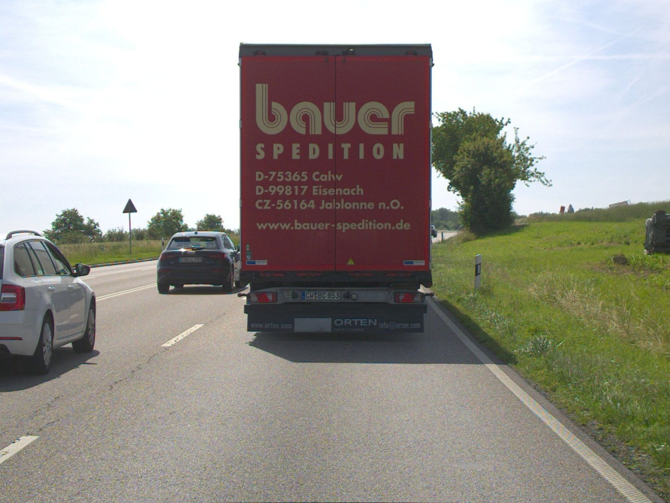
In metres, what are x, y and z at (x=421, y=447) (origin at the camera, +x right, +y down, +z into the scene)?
(0.60, 1.35, 9.98)

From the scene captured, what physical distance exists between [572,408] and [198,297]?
62.5 ft

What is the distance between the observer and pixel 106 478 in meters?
8.81

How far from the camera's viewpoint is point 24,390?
43.7ft

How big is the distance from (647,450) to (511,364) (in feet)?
21.0

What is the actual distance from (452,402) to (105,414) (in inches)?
120

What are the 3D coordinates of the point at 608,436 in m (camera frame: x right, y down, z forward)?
(2.05, 1.38, 10.76)

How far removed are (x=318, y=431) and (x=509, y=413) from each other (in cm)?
197

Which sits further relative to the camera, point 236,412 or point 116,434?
point 236,412

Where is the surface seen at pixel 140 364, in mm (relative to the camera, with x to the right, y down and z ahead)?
(-2142, 1239, 15783)

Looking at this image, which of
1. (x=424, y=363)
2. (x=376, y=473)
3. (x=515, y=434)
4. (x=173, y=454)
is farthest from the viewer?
(x=424, y=363)

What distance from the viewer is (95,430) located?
10768 mm

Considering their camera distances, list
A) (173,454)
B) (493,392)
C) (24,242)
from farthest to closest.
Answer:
(24,242) > (493,392) > (173,454)

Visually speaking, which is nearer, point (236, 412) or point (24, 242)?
point (236, 412)

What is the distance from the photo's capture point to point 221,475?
882 centimetres

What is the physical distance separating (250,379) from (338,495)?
251 inches

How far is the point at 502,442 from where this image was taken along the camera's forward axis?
10.2 m

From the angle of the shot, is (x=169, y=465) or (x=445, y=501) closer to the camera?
(x=445, y=501)

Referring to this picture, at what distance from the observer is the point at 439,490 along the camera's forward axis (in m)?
8.36

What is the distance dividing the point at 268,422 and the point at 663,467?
325 centimetres

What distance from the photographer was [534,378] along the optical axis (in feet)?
48.0

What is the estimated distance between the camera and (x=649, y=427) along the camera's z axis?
1070 centimetres

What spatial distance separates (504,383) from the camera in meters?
14.2
